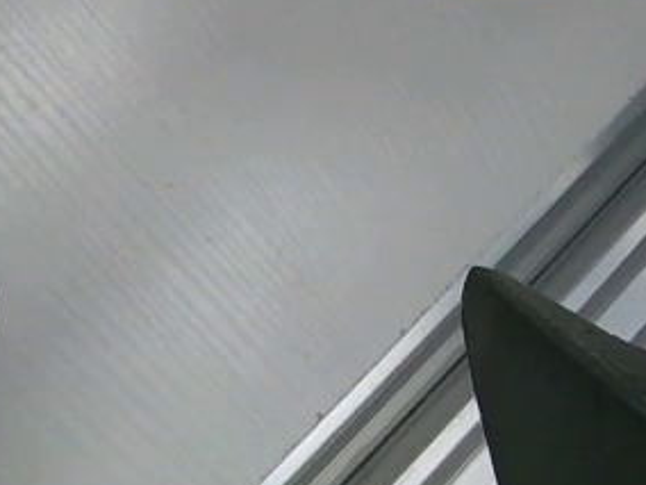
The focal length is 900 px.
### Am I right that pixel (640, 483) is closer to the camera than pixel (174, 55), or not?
Yes.

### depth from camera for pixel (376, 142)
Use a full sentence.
The distance between the camera and pixel (376, 142) comes out to 0.331 meters.

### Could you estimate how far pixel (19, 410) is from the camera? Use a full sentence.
Looking through the camera, pixel (19, 410) is about 0.280 meters away.

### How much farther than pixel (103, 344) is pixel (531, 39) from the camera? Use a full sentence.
The depth of pixel (531, 39) exceeds that of pixel (103, 344) by 0.068 meters.

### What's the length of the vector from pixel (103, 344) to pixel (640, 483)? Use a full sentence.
A straight line from pixel (103, 344) to pixel (640, 483) would be 0.224 meters long.

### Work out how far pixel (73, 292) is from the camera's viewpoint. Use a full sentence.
Pixel (73, 292) has a depth from the camera of 0.284 meters.

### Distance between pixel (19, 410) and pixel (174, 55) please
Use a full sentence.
From pixel (19, 410) to pixel (174, 55) it is 0.126 meters.

